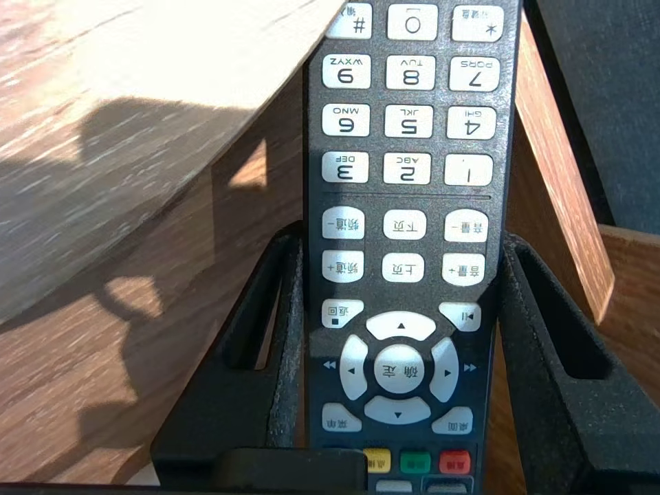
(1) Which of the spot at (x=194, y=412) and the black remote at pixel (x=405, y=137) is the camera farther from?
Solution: black remote at pixel (x=405, y=137)
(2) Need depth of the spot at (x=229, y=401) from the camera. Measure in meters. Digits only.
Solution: 0.066
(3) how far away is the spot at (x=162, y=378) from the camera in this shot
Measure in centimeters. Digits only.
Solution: 18.4
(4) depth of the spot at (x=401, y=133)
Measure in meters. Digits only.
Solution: 0.089
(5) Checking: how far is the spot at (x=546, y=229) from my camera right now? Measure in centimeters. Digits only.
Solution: 14.8
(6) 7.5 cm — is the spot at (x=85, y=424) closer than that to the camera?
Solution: No.
